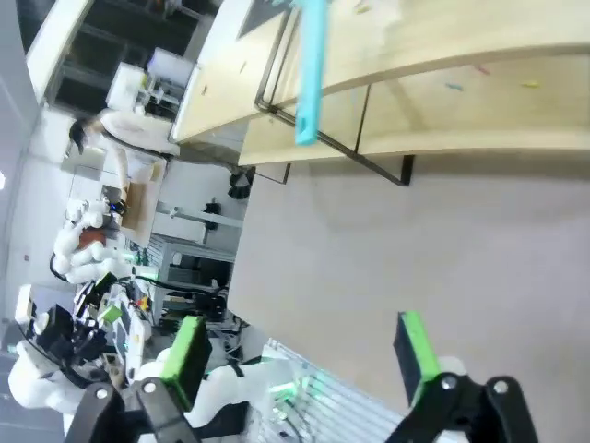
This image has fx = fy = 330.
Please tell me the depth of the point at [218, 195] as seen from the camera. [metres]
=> The camera sees the point at [218, 195] at a depth of 3.225 m.
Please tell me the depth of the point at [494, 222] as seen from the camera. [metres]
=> The camera sees the point at [494, 222] at a depth of 0.484 m.
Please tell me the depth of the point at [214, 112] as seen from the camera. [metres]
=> The camera sees the point at [214, 112] at a depth of 0.562 m.
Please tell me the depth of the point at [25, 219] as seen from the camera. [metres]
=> The camera sees the point at [25, 219] at a depth of 4.034 m.
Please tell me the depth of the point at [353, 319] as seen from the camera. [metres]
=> The camera sees the point at [353, 319] at a depth of 0.678 m.
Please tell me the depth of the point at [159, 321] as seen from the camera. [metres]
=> The camera sees the point at [159, 321] at a depth of 2.197 m.
